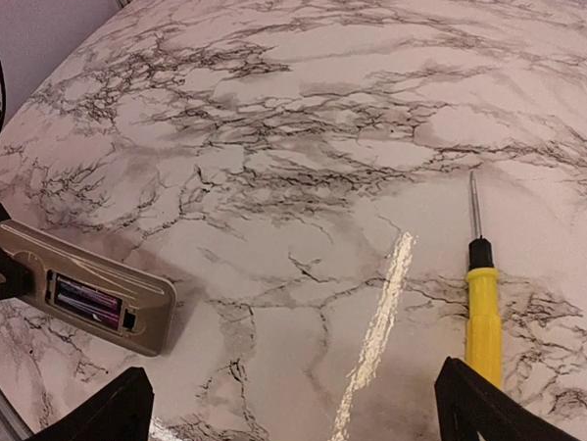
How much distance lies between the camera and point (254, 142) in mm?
261

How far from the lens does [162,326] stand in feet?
0.568

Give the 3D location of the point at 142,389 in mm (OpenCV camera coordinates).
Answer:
(-46, 52, 88)

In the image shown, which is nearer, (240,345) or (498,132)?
(240,345)

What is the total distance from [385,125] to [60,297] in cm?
24.9

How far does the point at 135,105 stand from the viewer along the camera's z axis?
0.338 m

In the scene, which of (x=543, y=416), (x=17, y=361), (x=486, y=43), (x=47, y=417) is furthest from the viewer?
(x=486, y=43)

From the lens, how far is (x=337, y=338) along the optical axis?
0.566 feet

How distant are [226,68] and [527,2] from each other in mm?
414

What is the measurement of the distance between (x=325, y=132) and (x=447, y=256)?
0.129m

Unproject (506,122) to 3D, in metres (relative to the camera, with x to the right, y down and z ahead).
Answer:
(0.167, -0.077, 0.222)

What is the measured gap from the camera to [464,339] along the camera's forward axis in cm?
15.6

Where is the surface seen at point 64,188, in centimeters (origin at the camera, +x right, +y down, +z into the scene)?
(-23.7, -3.3, 29.4)

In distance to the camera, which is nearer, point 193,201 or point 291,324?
point 291,324

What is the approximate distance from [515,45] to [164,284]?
0.388 meters

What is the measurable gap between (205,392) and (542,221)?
23.0 centimetres

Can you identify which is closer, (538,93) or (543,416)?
(543,416)

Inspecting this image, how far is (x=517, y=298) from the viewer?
15.9 centimetres

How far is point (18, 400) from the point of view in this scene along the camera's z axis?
0.182m

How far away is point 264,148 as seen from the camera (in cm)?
25.5

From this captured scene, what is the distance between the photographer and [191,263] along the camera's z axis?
216mm

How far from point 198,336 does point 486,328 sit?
0.159 metres

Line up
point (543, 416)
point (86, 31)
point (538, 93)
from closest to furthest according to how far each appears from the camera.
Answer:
point (543, 416), point (538, 93), point (86, 31)
